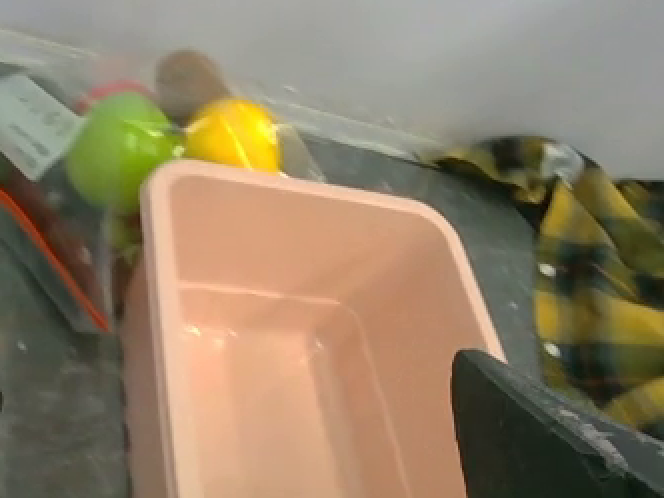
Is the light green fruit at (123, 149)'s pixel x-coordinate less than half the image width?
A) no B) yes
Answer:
B) yes
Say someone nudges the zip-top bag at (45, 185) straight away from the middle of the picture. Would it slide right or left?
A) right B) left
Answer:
B) left
